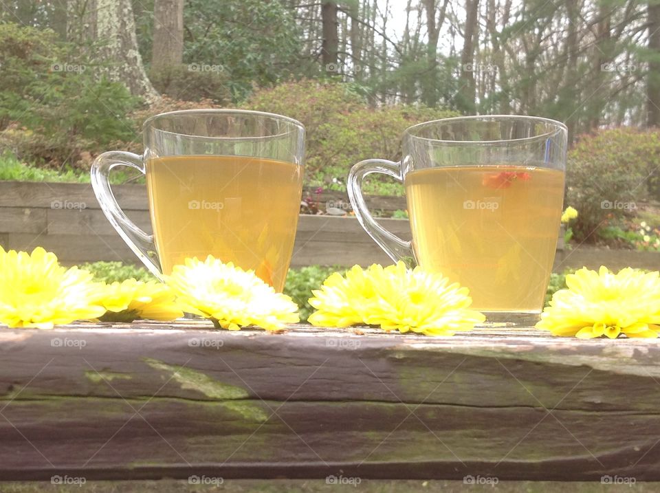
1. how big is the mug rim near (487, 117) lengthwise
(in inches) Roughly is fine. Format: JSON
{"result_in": 3}
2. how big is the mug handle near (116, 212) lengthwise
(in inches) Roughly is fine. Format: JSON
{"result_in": 3}
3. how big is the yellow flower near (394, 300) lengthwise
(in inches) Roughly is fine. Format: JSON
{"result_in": 3}
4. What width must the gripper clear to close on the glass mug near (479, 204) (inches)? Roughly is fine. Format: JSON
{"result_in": 4}
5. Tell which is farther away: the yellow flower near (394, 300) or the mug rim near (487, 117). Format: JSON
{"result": "mug rim"}
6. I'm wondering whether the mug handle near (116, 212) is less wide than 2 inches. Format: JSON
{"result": true}
